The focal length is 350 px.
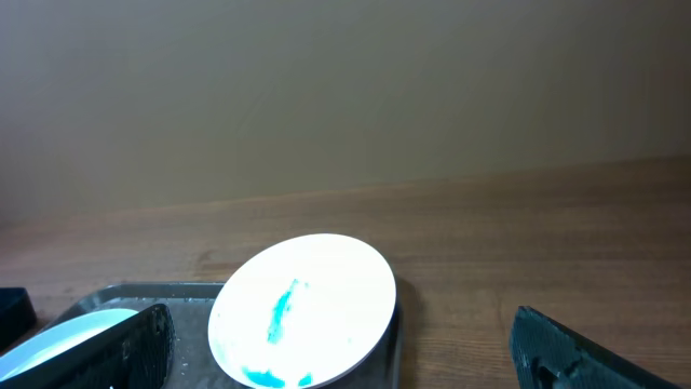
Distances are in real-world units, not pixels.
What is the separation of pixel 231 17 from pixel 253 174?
0.26m

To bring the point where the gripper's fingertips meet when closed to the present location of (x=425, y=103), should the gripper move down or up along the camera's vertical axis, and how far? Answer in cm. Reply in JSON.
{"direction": "up", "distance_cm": 17.7}

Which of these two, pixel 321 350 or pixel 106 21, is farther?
pixel 106 21

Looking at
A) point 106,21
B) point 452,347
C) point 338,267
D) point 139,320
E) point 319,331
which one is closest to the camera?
point 139,320

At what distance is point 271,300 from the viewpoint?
36.5cm

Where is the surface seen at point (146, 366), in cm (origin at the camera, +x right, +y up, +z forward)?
(-4.7, -4.1, 8.3)

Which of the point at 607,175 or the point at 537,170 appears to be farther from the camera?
the point at 537,170

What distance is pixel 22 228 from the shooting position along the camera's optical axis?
755mm

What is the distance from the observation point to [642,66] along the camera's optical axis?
48.7cm

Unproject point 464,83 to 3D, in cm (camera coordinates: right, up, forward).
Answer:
(18.6, 16.6, 53.0)

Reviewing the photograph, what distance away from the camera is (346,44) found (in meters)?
0.53

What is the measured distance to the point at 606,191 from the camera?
479mm

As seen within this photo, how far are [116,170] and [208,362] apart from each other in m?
0.54

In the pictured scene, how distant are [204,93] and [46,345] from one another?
410 mm

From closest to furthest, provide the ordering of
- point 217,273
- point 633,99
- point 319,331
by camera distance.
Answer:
1. point 319,331
2. point 217,273
3. point 633,99

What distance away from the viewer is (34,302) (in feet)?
1.58

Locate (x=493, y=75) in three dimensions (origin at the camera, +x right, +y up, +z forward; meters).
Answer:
(0.226, 0.176, 0.520)

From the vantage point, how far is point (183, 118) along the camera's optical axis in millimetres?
624

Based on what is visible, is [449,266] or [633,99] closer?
[449,266]

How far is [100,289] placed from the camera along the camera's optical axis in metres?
0.45

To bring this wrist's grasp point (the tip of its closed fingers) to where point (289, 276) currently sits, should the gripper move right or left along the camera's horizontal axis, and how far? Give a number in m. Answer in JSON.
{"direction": "left", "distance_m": 0.058}

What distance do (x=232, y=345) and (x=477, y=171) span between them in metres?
0.46

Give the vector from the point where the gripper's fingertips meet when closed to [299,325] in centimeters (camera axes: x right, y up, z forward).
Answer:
(-4.1, -9.4, 24.4)

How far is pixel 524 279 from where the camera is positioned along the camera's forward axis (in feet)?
1.17

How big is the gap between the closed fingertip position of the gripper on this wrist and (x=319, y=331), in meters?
0.26

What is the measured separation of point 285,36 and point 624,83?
50.2cm

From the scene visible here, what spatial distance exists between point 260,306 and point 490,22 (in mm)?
480
